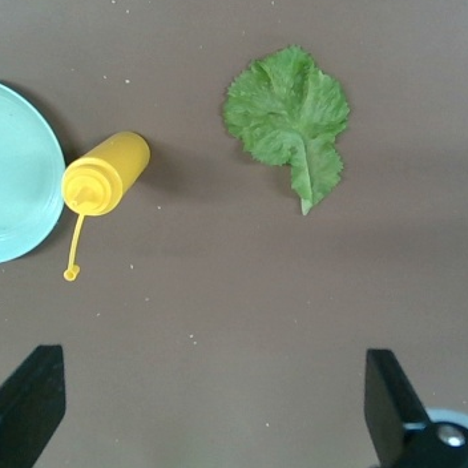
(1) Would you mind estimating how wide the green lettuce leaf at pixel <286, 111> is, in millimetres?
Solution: The green lettuce leaf at pixel <286, 111>: about 143 millimetres.
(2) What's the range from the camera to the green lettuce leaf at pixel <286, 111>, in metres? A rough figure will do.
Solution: About 0.52 metres.
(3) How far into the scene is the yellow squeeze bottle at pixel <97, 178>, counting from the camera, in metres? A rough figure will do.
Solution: Depth: 0.39 metres.
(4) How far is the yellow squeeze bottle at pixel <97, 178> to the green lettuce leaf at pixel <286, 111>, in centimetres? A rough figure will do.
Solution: Looks like 21 centimetres.
